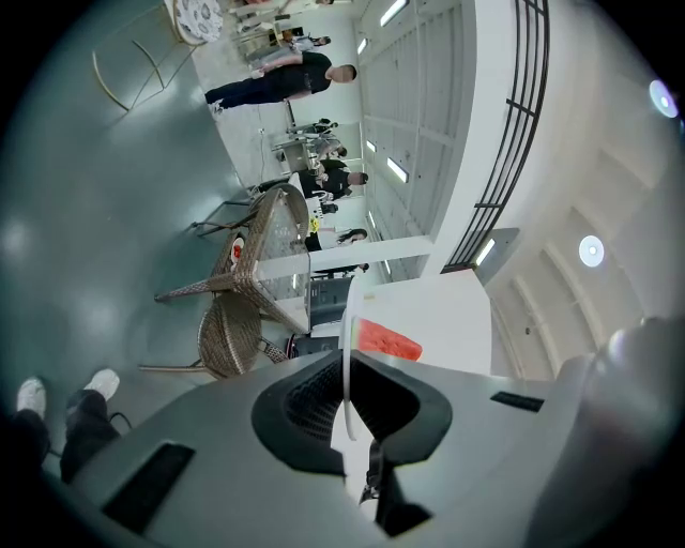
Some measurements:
What's the depth of point x=451, y=212 in this frame?
A) 3.44 meters B) 6.59 meters C) 12.60 meters D) 1.80 meters
Answer:
D
Is point x=425, y=310 nearer than 5.1 meters to the camera or not?
A) No B) Yes
Answer:
B
Next: point x=273, y=142 or point x=478, y=222, which is closer to the camera?
A) point x=478, y=222 B) point x=273, y=142
Answer:
A
How far apart, point to point, are point x=273, y=142 and point x=319, y=330?
A) 4.02 meters B) 1.86 meters C) 0.40 meters D) 0.86 meters
Answer:
A
What's the depth to point x=319, y=330?
A) 2.49 meters B) 3.80 meters
Answer:
A
Range to point x=376, y=217?
A) 12.17 meters B) 5.93 meters
Answer:
B
Find the depth of point x=299, y=145.
A) 25.74 meters B) 12.27 meters C) 5.85 meters D) 2.79 meters
Answer:
D
Determine the distance from point x=376, y=217 to point x=478, y=222.
A) 1.40 meters B) 2.39 meters C) 4.09 meters
Answer:
C
